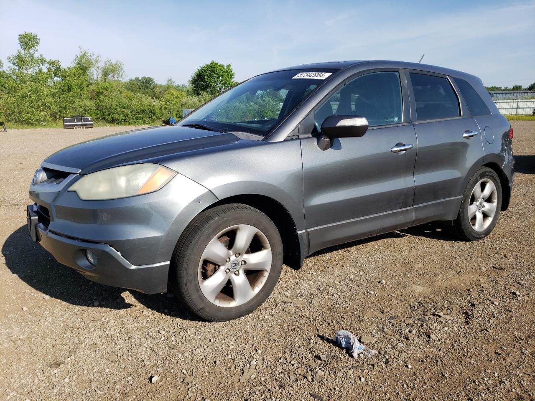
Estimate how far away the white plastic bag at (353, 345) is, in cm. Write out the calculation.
Edge pixels: (337, 331), (371, 356)
True size ≈ 25.6 cm
Size in pixels = √((371 - 337)² + (356 - 331)²) = 42 px
Focal length ≈ 430 px
Distance from the camera = focal length × true size / size in pixels = 430 × 25.6 / 42 = 262.1 cm
